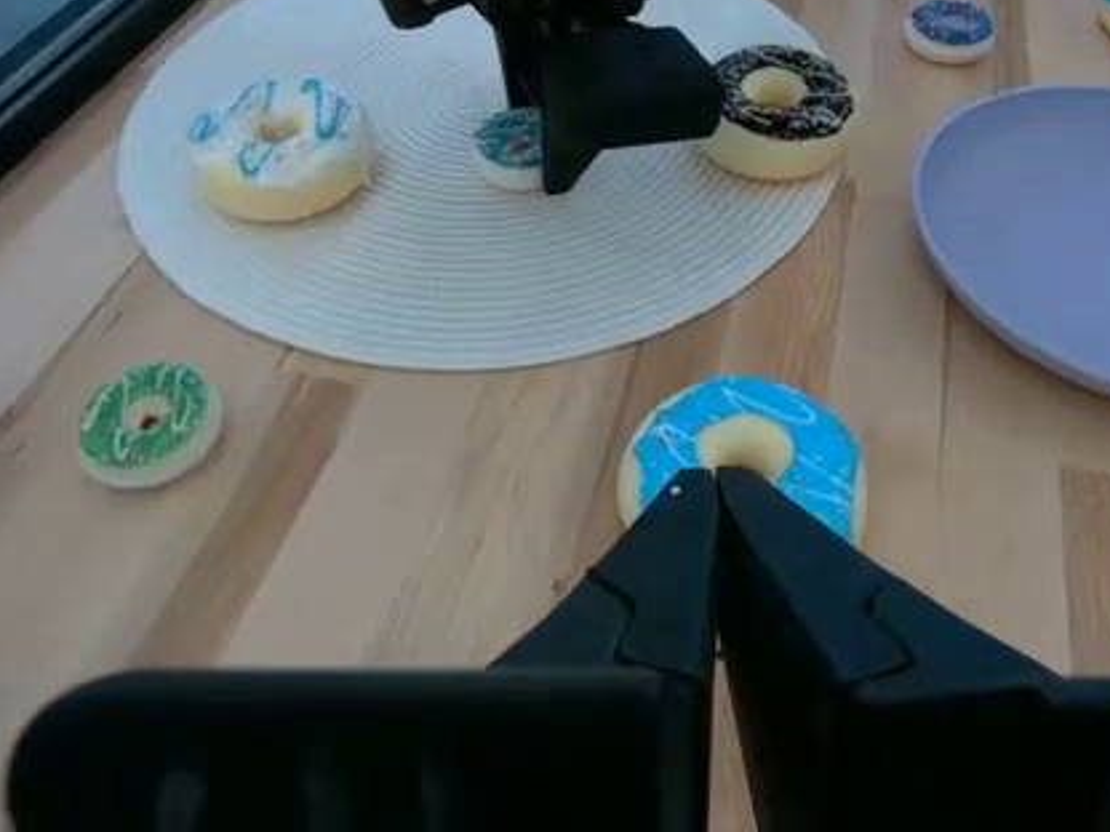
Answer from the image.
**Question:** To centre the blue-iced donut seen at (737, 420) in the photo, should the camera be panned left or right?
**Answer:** right

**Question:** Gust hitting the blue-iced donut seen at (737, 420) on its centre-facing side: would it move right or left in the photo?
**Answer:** right

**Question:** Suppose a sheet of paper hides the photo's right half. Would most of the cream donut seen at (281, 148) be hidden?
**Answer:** no

